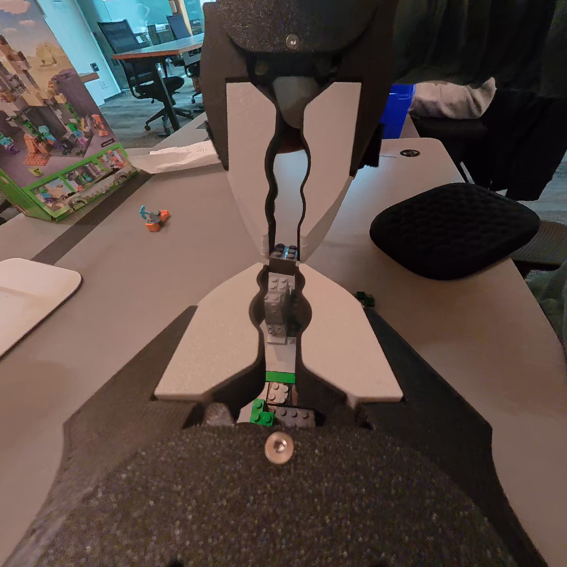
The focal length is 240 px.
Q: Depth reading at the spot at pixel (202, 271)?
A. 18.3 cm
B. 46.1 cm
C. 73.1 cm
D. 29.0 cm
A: D
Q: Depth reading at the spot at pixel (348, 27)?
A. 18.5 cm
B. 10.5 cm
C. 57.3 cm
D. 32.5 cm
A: B
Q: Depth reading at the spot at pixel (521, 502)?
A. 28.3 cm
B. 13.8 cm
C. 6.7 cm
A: B
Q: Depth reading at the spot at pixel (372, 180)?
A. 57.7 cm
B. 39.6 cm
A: B
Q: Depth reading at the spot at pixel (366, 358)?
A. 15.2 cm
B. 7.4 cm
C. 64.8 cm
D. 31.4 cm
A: B
